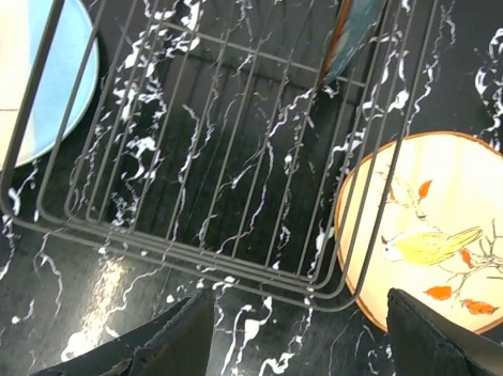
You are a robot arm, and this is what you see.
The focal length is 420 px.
To reach the plate at (1, 20), the rack at (217, 155) would have to move horizontally in the image, toward the left.
In image terms, the vertical direction the rack at (217, 155) must move to reach the plate at (1, 20) is up.
